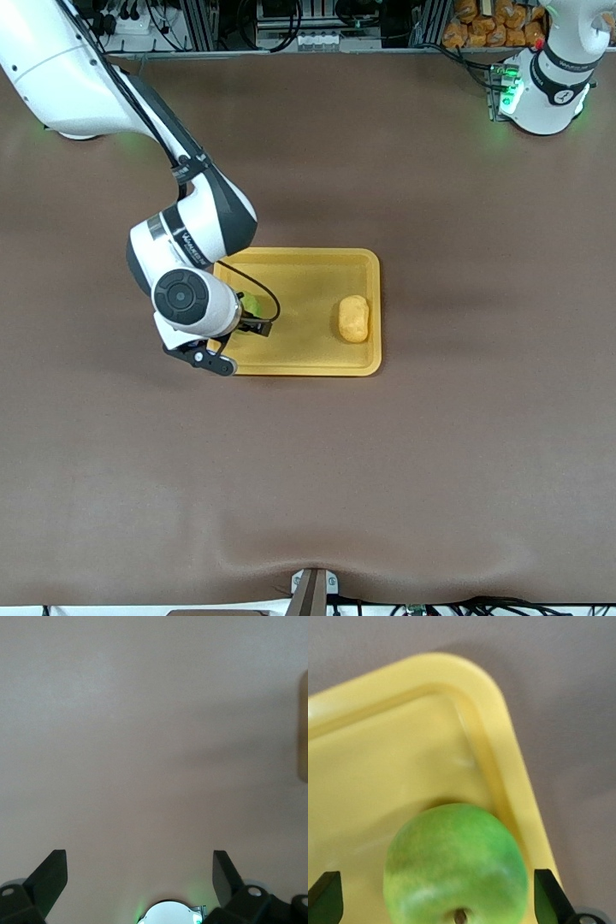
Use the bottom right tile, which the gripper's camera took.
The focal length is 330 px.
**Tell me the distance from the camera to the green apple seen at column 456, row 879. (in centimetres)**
15.8 cm

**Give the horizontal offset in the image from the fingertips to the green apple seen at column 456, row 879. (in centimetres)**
right 0.9 cm

